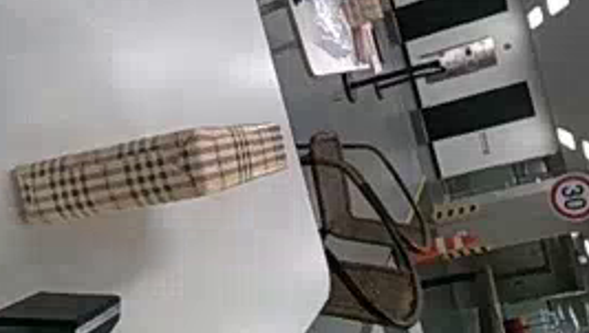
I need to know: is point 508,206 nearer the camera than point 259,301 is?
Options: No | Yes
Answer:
No
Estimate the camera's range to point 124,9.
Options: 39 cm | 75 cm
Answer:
39 cm
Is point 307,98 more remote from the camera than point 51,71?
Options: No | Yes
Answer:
Yes
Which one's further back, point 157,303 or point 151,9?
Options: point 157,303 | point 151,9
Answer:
point 151,9
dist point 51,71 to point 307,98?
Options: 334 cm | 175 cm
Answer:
334 cm
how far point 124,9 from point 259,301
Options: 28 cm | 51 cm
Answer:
28 cm
